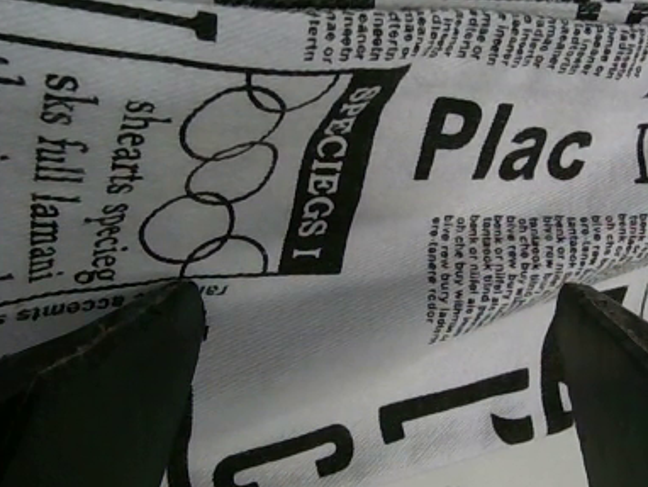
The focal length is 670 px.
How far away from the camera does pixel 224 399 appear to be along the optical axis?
0.17 meters

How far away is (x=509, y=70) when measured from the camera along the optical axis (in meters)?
0.15

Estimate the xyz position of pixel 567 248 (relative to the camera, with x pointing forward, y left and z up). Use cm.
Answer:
(18.7, -7.1, -0.2)

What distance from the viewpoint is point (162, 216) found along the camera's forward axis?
0.455 ft

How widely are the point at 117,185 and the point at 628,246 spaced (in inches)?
5.89

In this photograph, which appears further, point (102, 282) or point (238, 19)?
point (102, 282)

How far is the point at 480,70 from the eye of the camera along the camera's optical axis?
145mm

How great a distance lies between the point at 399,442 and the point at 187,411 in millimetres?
68

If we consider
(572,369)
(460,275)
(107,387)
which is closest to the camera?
(107,387)

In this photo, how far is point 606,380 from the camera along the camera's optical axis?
110mm

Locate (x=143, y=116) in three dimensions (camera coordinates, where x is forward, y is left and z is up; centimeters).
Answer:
(12.4, 3.2, 2.3)

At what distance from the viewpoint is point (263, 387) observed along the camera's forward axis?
0.17 m

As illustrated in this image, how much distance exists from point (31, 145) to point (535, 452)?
0.702 ft

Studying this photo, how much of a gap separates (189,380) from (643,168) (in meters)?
0.14

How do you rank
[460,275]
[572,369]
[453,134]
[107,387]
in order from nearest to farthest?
[107,387] → [572,369] → [453,134] → [460,275]

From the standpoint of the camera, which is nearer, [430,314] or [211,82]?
[211,82]

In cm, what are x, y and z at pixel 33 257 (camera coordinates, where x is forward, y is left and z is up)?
(13.2, 5.4, -0.2)

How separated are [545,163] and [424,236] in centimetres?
3.8

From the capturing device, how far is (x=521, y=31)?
0.462 ft

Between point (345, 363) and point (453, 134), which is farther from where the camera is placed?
point (345, 363)

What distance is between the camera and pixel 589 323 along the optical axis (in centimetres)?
12.1

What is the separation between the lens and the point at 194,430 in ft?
0.56

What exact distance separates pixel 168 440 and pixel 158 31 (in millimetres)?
80
